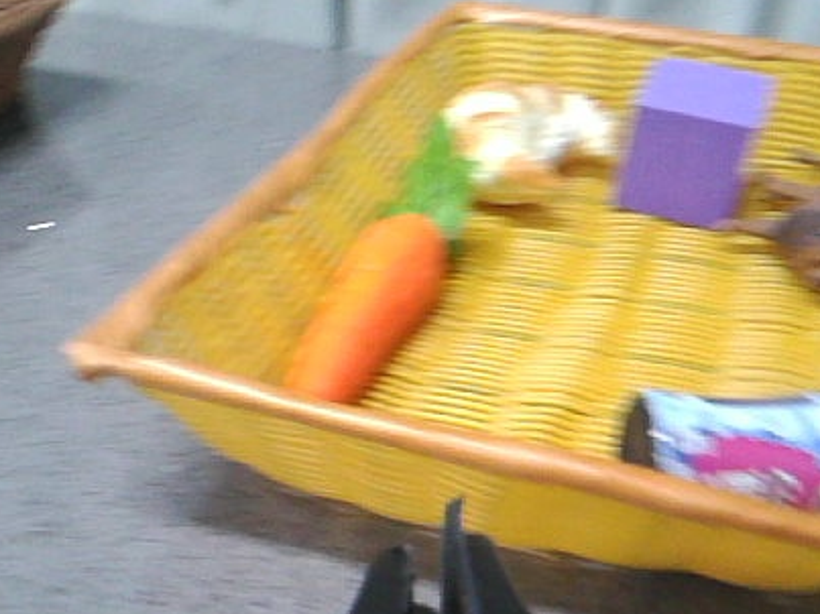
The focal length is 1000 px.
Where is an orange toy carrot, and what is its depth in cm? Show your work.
Position in the image: (389, 277)
Endpoints: (352, 246), (435, 301)
Apparent size = √((435 - 352)² + (301 - 246)²) = 100 px
Real size ≈ 4.2 cm
Distance = focal length × real size / apparent size = 1000 × 4.2 / 100 = 42.0 cm
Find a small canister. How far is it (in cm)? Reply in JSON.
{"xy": [814, 450], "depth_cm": 30.0}
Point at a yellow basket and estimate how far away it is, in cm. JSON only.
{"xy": [578, 305], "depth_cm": 45.5}
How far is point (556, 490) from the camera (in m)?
0.271
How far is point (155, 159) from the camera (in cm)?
58.9
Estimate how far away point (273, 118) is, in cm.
64.9
